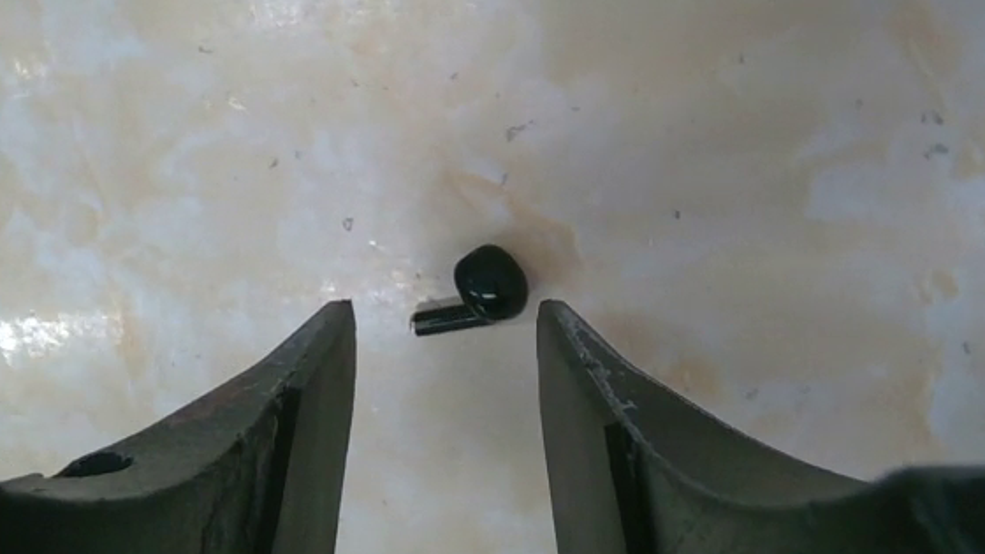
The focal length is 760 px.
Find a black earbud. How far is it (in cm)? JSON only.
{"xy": [489, 273], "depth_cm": 17.5}
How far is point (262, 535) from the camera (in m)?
0.08
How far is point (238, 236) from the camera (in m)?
0.19
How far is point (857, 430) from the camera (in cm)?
17.8
